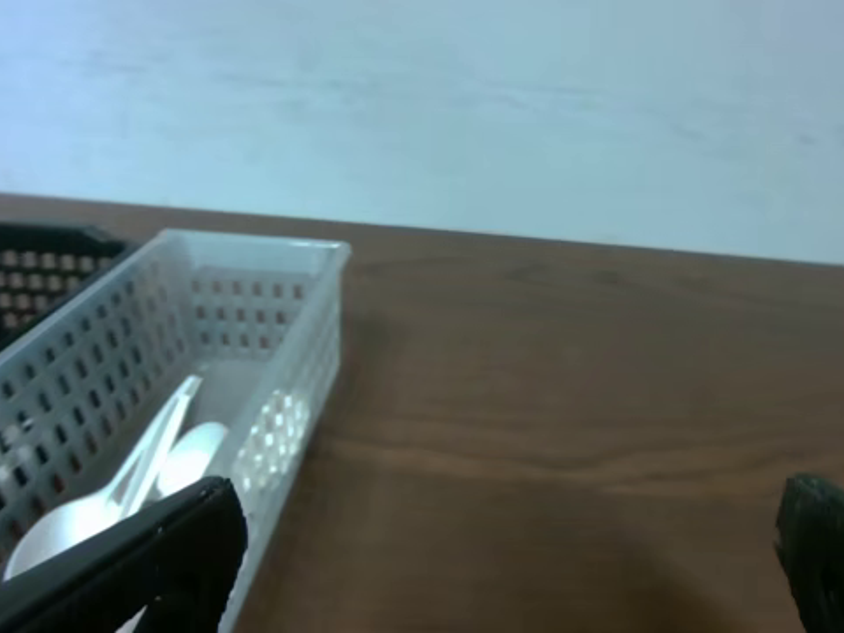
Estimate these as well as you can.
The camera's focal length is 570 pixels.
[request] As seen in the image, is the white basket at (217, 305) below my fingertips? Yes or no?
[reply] no
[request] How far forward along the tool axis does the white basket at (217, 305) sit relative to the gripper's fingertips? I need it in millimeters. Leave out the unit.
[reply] 272
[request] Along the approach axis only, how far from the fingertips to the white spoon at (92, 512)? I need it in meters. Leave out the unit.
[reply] 0.130
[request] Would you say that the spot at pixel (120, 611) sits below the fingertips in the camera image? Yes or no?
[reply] yes
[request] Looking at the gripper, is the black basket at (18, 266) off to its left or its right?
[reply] left
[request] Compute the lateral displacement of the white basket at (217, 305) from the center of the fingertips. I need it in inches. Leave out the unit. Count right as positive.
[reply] -7.4
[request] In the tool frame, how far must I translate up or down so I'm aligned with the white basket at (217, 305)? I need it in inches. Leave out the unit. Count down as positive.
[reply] 3.1
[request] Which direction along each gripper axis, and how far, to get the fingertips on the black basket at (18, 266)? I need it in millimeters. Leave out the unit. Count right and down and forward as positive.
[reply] (-302, 49, 259)
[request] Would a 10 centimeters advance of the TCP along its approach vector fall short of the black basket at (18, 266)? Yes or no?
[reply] yes
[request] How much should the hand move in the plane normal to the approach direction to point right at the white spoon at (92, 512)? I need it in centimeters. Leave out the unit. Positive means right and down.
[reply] (-19.3, 12.5)
